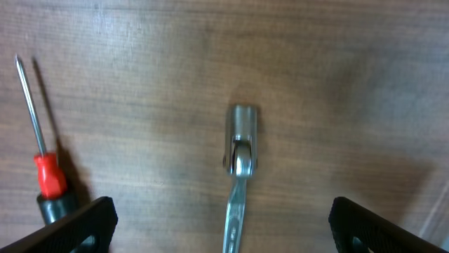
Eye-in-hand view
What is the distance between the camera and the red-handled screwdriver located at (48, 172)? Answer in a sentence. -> The z-distance from the camera to the red-handled screwdriver located at (48, 172) is 12.3 cm.
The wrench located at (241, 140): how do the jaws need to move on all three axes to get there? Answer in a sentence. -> Reaching the wrench located at (241, 140) means the fingers travel 0.9 cm right, 1.7 cm up and 2.7 cm forward.
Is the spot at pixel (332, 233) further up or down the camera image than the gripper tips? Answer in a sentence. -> In the camera image, the spot at pixel (332, 233) appears further down.
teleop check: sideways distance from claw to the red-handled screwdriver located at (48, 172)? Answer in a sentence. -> I need to move sideways to line up with the red-handled screwdriver located at (48, 172), and the move is 9.6 cm left.
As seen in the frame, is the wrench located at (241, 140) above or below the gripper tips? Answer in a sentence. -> In the frame, the wrench located at (241, 140) is above the gripper tips.
